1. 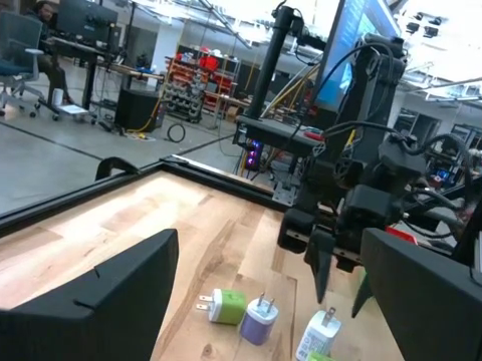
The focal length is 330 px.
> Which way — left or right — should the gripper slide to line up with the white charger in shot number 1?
right
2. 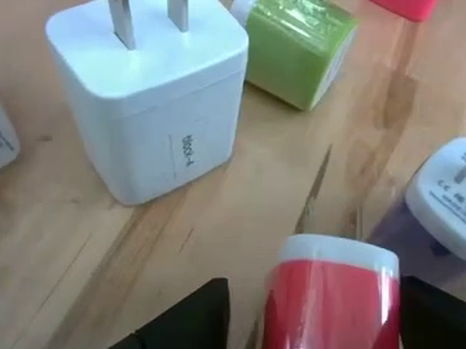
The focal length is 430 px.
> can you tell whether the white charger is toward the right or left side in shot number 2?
left
